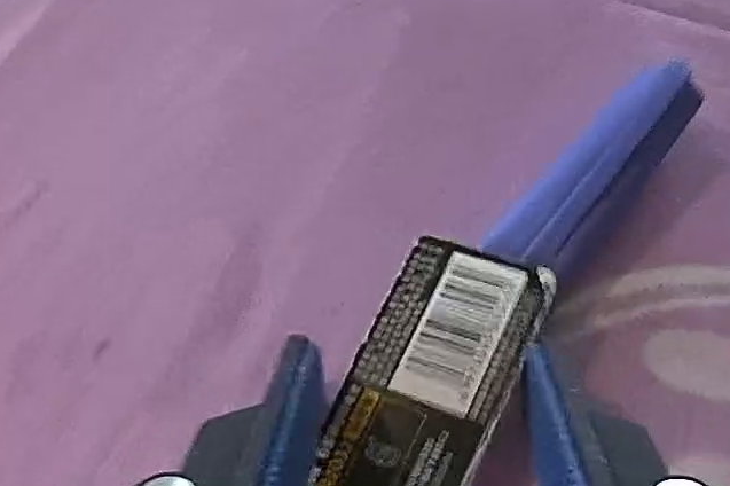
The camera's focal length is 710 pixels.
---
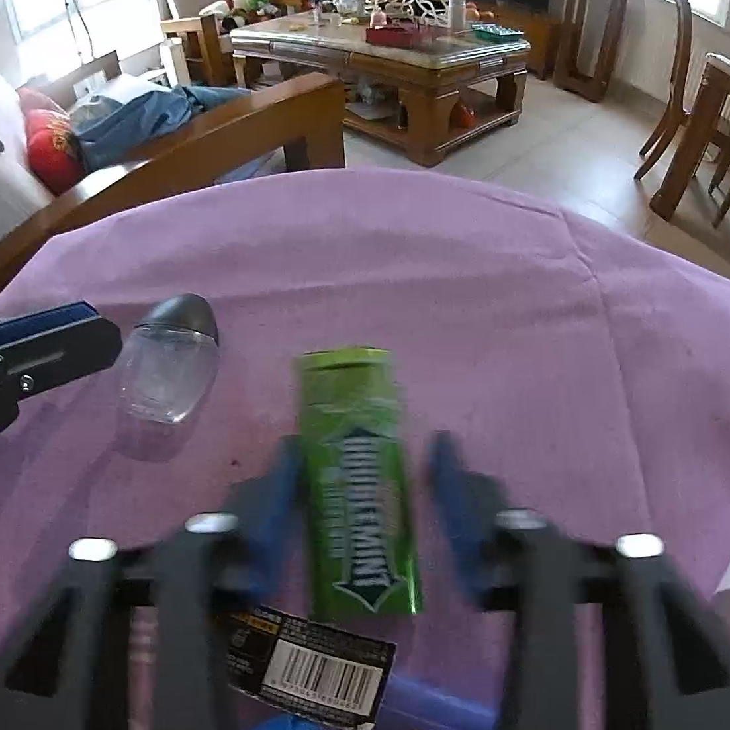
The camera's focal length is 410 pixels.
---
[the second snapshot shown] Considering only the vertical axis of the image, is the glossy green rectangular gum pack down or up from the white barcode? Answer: Up
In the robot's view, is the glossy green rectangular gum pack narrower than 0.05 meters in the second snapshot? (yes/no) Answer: Yes
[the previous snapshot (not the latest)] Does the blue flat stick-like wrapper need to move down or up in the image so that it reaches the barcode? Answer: Down
